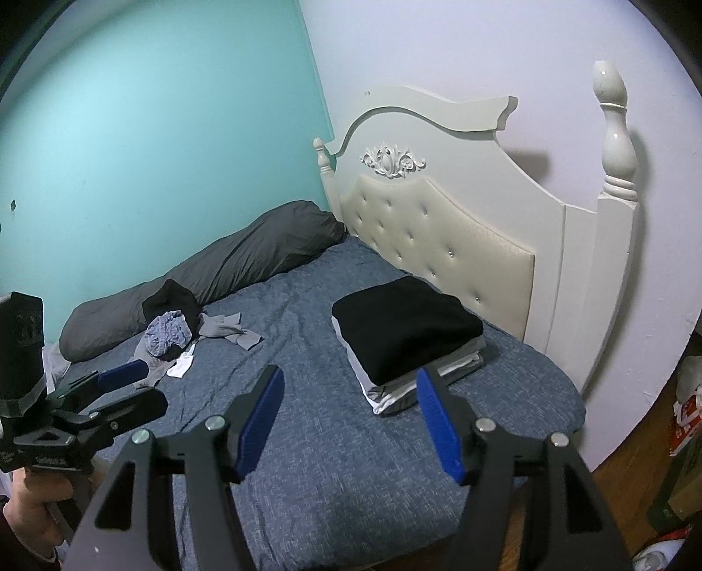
[request] Given the point at (397, 419) and the grey pillow at (246, 267), return the one closer to the camera.
A) the point at (397, 419) B) the grey pillow at (246, 267)
[reply] A)
[request] For this photo, is the point at (521, 306) or the point at (392, 523) closer to the camera?
A) the point at (392, 523) B) the point at (521, 306)
[reply] A)
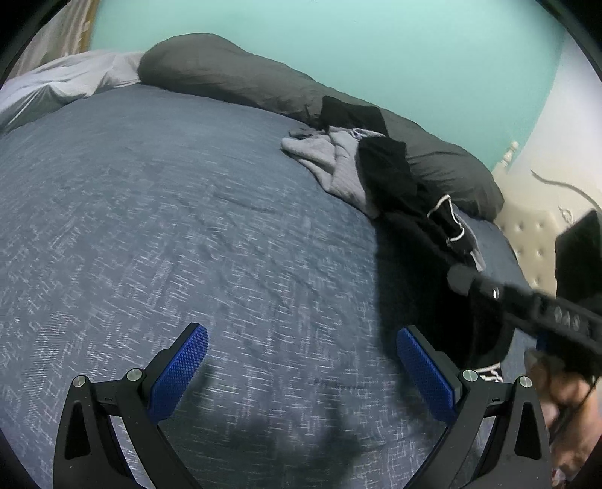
[request] Given the point at (419, 135) and the point at (245, 129), return the one closer to the camera.
A) the point at (245, 129) B) the point at (419, 135)
[reply] A)
[request] For this photo, is the point at (465, 395) or the grey garment at (331, 166) closer to the camera?
A) the grey garment at (331, 166) B) the point at (465, 395)
[reply] B)
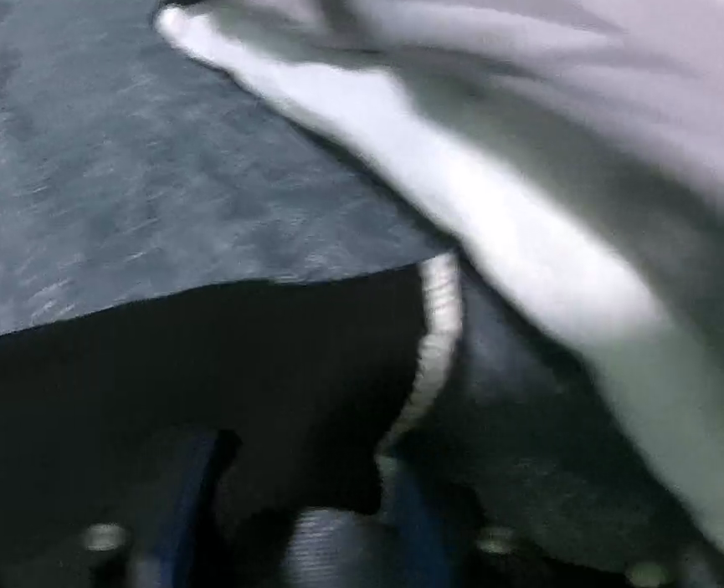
[request] Given the point at (84, 233) and the black sleeve at (51, 422), return the one closer to the camera.
A) the point at (84, 233) B) the black sleeve at (51, 422)
[reply] B)
[request] For this photo, is the point at (571, 540) or the point at (60, 265) closer to the camera?
A) the point at (60, 265) B) the point at (571, 540)
[reply] B)
